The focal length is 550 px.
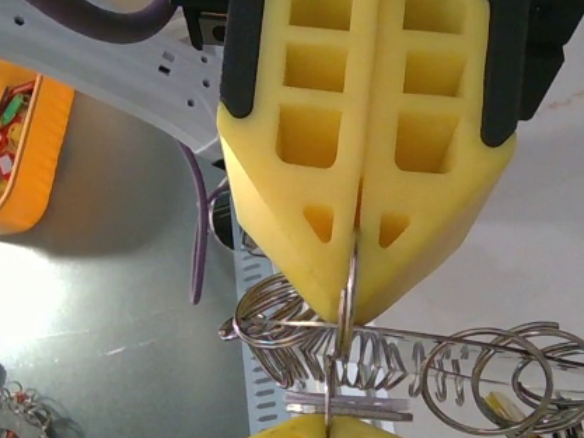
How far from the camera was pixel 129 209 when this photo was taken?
0.624 m

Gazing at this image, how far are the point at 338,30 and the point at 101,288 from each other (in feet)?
1.810

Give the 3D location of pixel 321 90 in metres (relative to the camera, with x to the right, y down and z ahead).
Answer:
(0.005, -0.023, 0.100)

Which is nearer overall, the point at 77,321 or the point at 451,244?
the point at 451,244

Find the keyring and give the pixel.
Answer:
(439, 370)

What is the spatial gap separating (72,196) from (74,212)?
0.074ft

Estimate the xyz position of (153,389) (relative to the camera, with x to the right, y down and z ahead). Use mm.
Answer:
(-133, 165, 530)

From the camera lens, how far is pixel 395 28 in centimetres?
9.6

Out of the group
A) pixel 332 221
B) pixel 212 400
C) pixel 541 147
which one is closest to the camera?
pixel 332 221

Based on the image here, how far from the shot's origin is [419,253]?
3.54 inches

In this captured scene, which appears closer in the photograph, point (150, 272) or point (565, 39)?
point (565, 39)

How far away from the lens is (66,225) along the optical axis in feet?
2.145

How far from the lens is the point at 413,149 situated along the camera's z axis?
0.098m

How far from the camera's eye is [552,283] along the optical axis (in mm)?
422

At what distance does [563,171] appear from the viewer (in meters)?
0.451

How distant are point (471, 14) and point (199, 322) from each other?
0.477 m

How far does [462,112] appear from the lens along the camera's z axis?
92mm

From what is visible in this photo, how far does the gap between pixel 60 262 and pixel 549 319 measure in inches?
20.25
